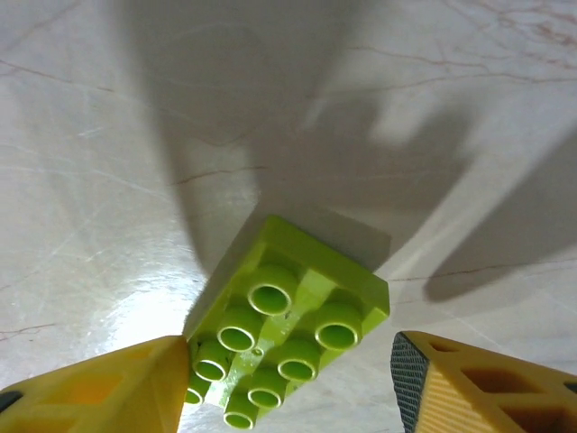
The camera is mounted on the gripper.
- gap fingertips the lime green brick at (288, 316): 0.016m
